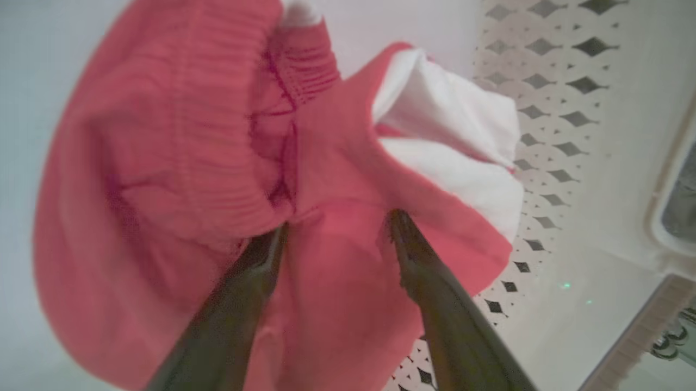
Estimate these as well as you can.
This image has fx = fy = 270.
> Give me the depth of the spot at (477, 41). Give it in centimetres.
20.5 cm
